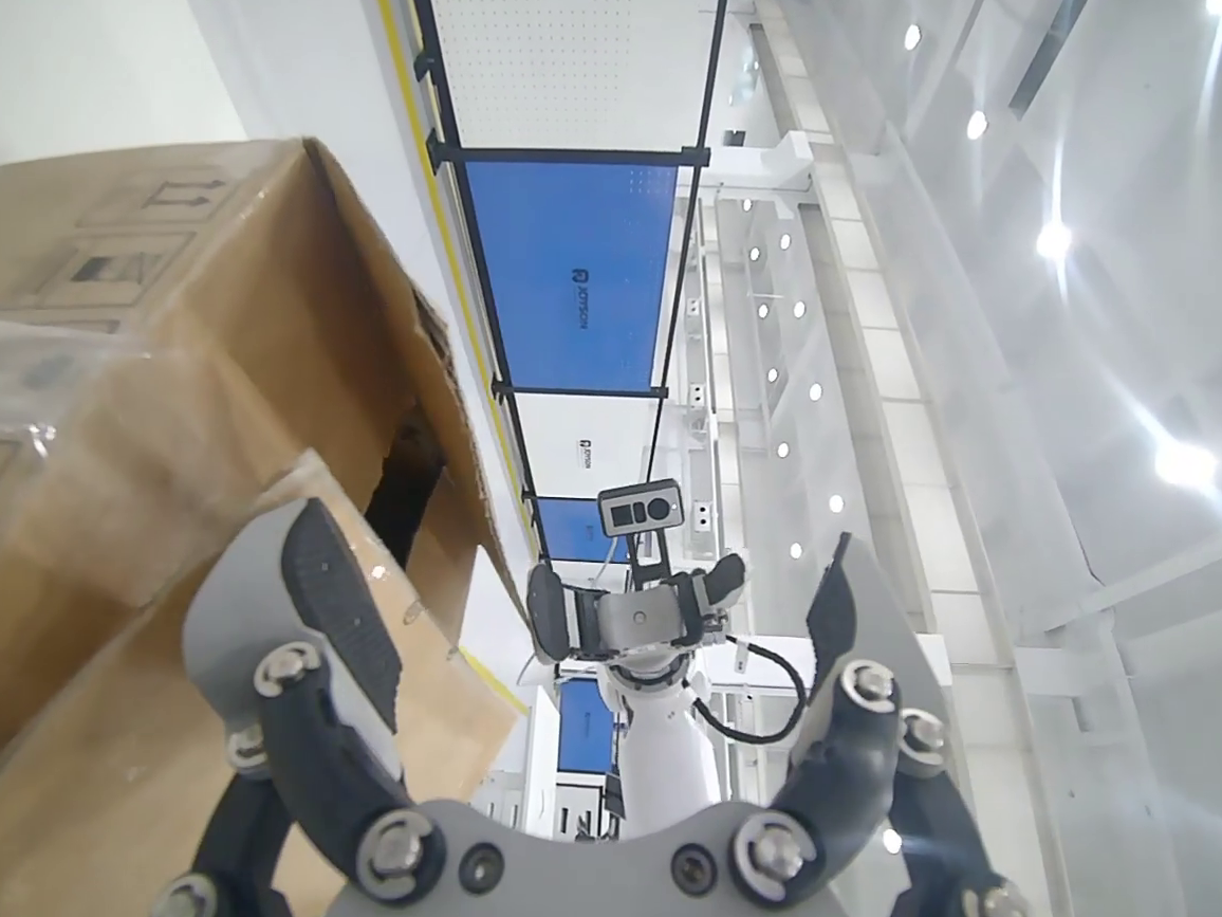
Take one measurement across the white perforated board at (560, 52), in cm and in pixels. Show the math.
Real size ≈ 98.3 cm
Edges: (442, 52), (708, 52)
Size in the image = 708 − 442 = 266 px
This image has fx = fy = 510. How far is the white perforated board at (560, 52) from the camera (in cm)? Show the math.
Distance from the camera = focal length × real size ÷ size in the image = 510 × 98.3 ÷ 266 = 188.5 cm
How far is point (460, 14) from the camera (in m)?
1.691
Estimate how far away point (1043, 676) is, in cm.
358.4
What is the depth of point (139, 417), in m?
0.113
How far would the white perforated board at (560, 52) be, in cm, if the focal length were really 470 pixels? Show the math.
Distance from the camera = focal length × real size ÷ size in the image = 470 × 98.3 ÷ 266 = 173.7 cm
